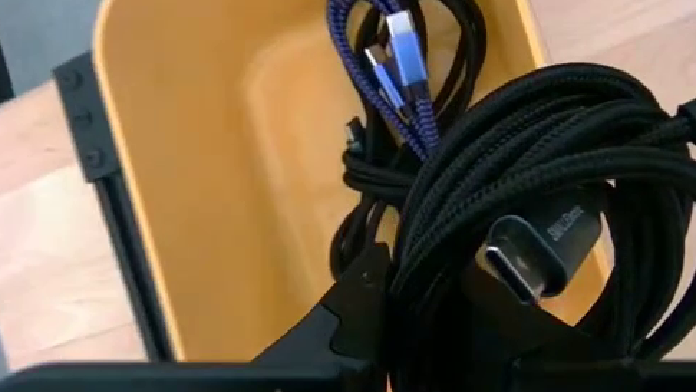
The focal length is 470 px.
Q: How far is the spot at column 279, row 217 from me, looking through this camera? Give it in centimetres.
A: 22.6
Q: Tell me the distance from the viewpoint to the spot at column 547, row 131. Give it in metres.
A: 0.085
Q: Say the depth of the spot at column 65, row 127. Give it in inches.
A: 10.6
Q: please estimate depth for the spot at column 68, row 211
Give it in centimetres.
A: 27.1
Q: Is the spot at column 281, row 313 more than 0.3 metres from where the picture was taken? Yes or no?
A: no
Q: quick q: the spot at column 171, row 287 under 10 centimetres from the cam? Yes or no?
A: no
